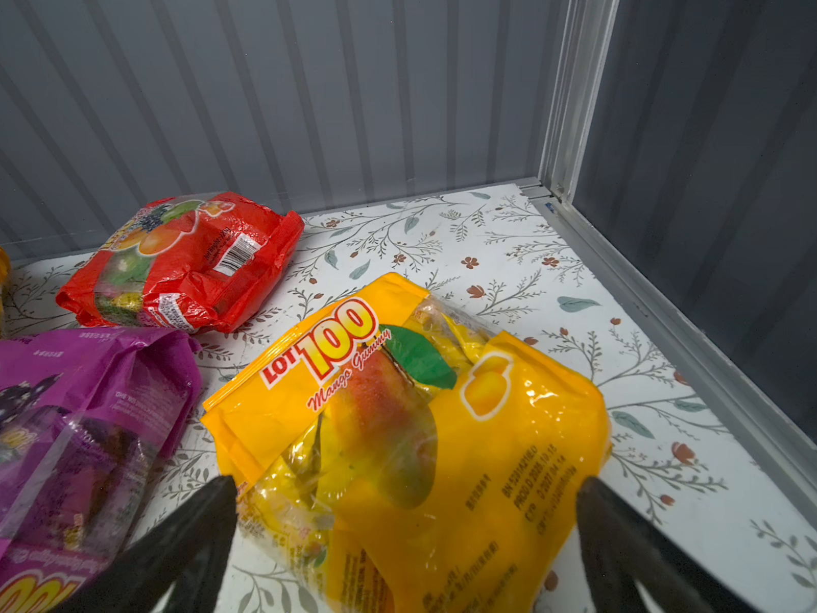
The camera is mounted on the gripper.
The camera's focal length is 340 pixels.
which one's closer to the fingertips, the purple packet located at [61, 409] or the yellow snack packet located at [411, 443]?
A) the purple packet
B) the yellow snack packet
B
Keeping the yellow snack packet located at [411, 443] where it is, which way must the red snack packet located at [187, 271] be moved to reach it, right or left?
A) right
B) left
A
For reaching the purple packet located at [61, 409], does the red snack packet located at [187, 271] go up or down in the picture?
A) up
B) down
B
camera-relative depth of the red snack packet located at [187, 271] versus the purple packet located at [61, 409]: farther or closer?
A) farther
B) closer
A
